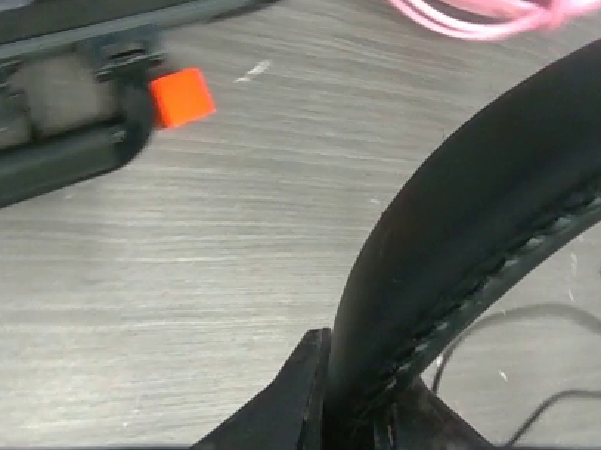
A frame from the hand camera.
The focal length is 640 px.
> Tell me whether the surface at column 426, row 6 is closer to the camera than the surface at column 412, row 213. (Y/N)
N.
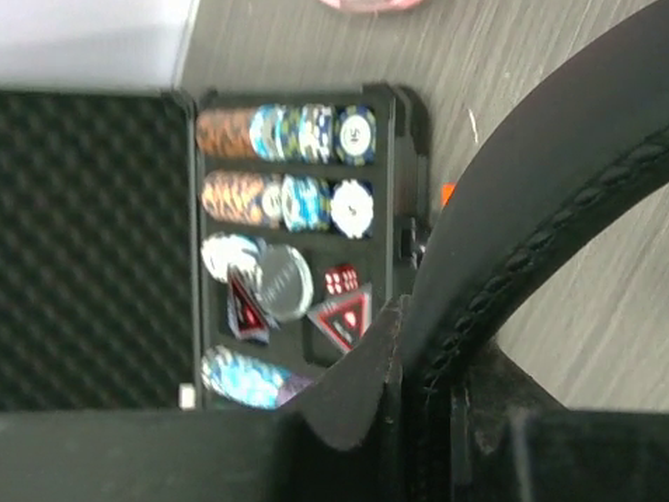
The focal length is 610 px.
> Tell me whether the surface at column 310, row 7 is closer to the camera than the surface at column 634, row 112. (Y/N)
N.
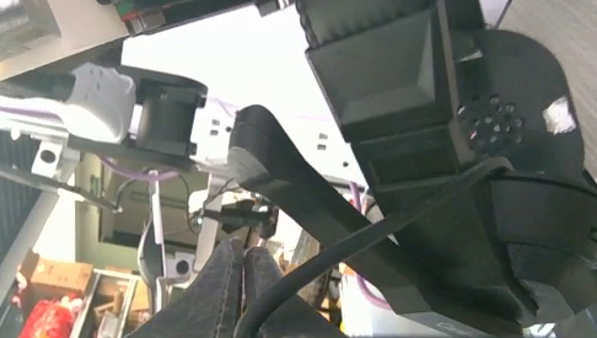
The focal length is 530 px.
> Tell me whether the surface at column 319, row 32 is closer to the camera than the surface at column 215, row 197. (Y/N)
Y.
